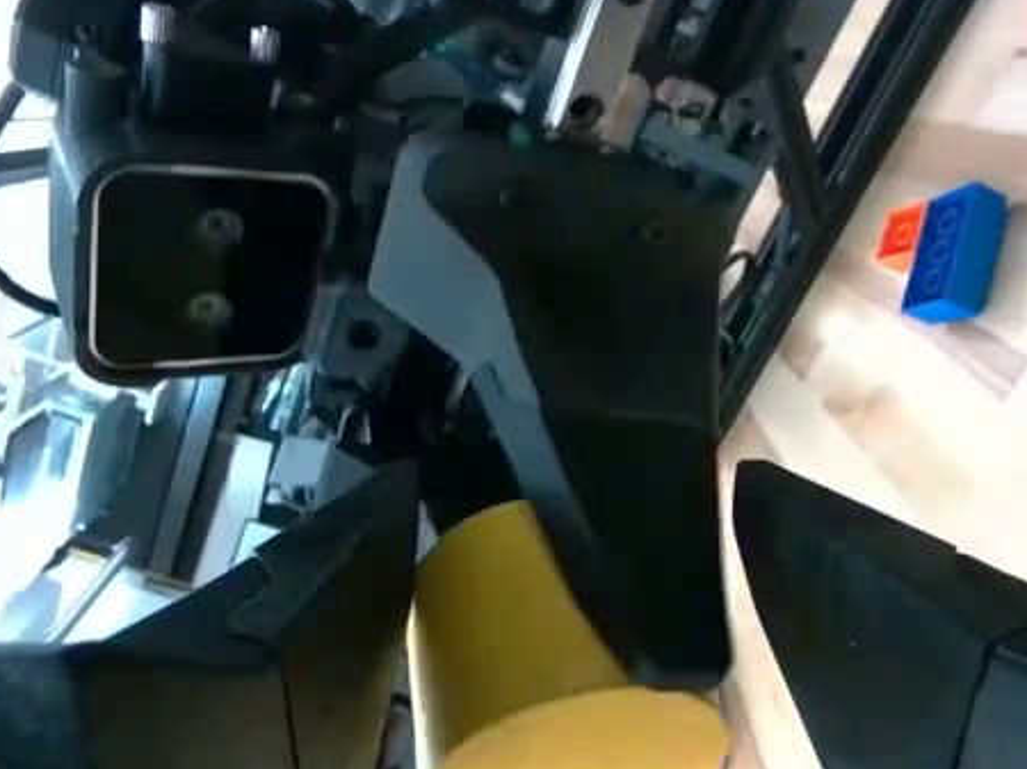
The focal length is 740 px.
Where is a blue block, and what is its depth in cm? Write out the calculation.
Location: (959, 247)
Endpoints: (939, 322), (974, 183)
Apparent span = sqrt((974 - 939)^2 + (322 - 183)^2) = 143 px
Actual span ≈ 6.9 cm
Distance from the camera = focal length * actual span / apparent span = 740 * 6.9 / 143 = 35.7 cm
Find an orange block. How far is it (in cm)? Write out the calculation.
Location: (902, 222)
Endpoints: (891, 267), (909, 206)
Apparent span = sqrt((909 - 891)^2 + (267 - 206)^2) = 64 px
Actual span ≈ 3.5 cm
Distance from the camera = focal length * actual span / apparent span = 740 * 3.5 / 64 = 40.5 cm
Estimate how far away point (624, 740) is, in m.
0.088
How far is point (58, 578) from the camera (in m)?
3.994
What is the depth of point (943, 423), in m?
0.352
